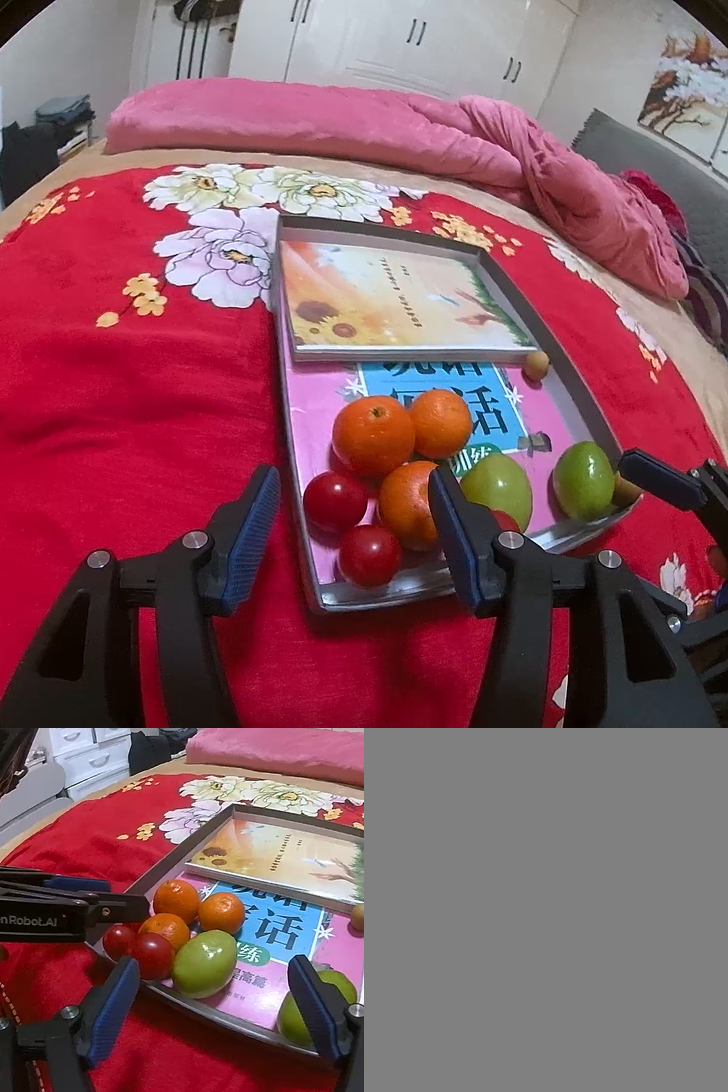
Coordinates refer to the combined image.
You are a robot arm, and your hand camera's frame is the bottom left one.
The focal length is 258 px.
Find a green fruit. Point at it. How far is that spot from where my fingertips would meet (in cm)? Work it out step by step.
Where the fingertips would meet: pixel (217, 962), depth ≈ 12.9 cm
Green fruit: pixel (203, 964), depth ≈ 15.8 cm
Ahead = object depth - fingertip depth = 15.8 - 12.9 = 2.9 cm
Right of the fingertips ≈ -0.9 cm
Down from the fingertips ≈ 0.9 cm
Total distance = √(ahead² + right² + down²) = √(2.9² + (-0.9)² + 0.9²) = 3.2 cm
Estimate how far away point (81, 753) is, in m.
1.143
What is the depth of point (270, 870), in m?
0.273
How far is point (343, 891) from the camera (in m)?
0.236
